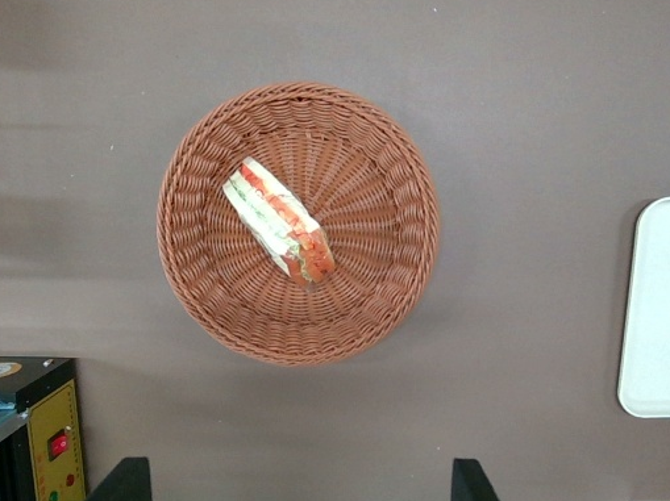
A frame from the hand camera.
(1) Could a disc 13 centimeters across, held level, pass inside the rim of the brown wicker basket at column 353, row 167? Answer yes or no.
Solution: yes
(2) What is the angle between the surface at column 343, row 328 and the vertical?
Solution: 37°
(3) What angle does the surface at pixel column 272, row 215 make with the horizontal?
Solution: 48°
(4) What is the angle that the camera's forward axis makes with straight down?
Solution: 6°
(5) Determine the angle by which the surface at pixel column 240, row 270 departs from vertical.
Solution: 87°
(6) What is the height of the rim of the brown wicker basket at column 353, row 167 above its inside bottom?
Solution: 5 centimeters
